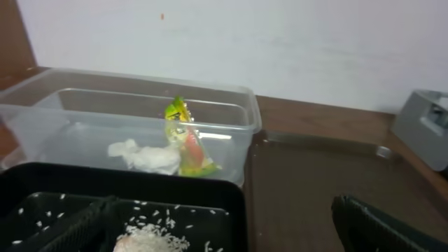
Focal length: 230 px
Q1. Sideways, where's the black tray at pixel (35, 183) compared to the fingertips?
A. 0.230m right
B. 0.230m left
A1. B. 0.230m left

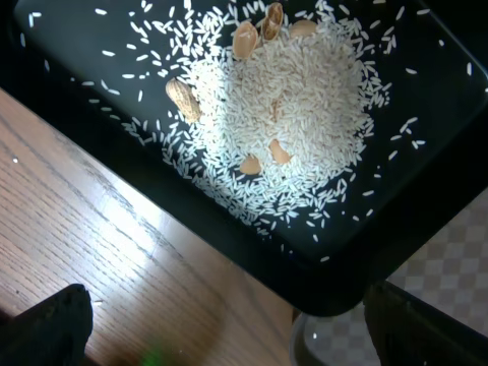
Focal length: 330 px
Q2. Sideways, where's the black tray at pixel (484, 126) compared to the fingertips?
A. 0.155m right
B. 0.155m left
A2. A. 0.155m right

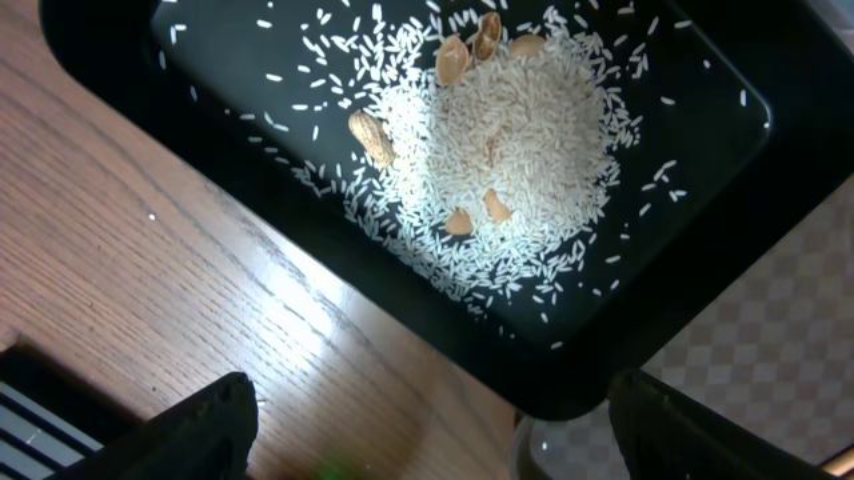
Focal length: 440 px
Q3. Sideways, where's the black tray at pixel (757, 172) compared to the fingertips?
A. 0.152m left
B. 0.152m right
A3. B. 0.152m right

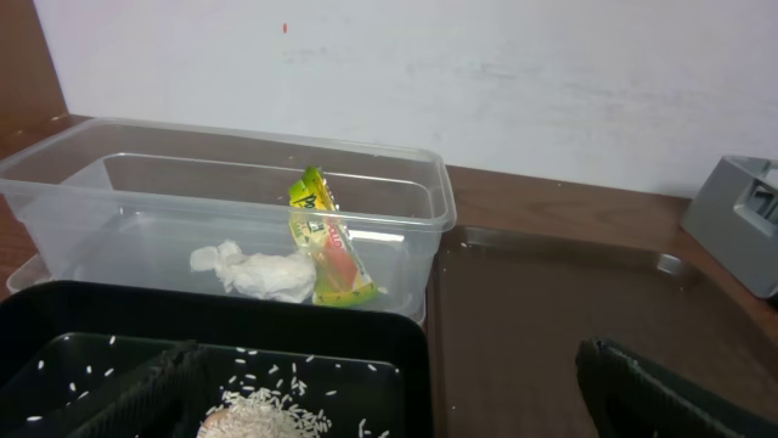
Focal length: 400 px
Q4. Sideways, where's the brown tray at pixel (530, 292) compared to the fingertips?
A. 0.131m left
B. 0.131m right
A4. B. 0.131m right

